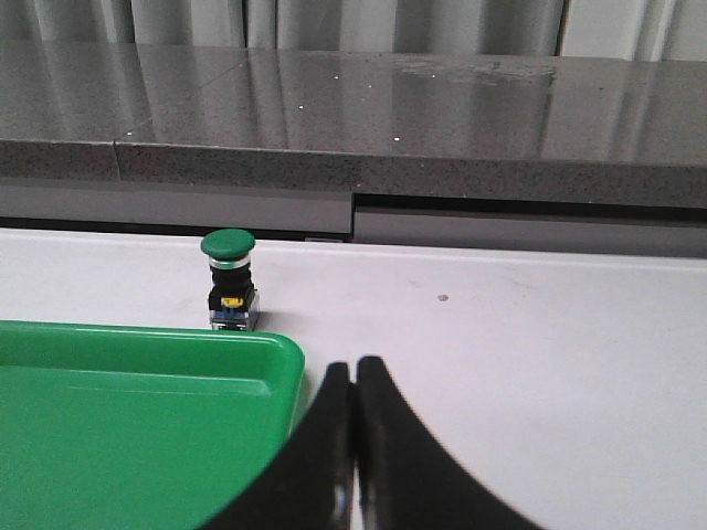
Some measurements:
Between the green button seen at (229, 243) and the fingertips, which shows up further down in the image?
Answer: the fingertips
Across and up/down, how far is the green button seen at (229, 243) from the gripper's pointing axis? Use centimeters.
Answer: left: 9.1 and down: 5.9
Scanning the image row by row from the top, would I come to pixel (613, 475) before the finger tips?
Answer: no
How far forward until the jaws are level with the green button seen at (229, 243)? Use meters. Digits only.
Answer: 0.265
